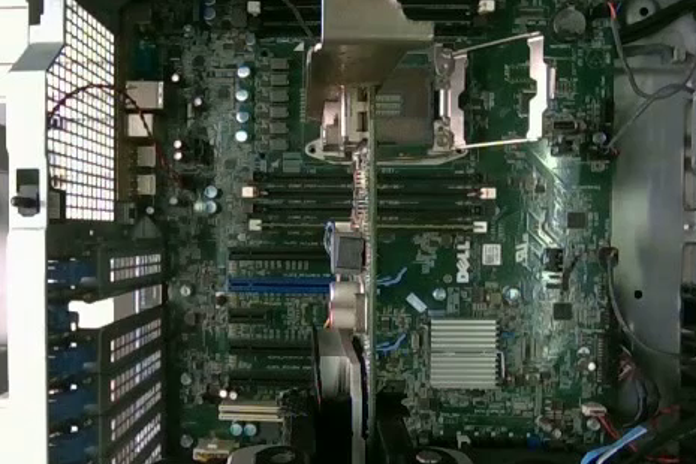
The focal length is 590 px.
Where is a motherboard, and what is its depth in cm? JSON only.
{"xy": [485, 318], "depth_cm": 37.7}
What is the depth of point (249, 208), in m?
0.365
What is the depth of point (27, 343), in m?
0.240
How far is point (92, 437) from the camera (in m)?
0.281
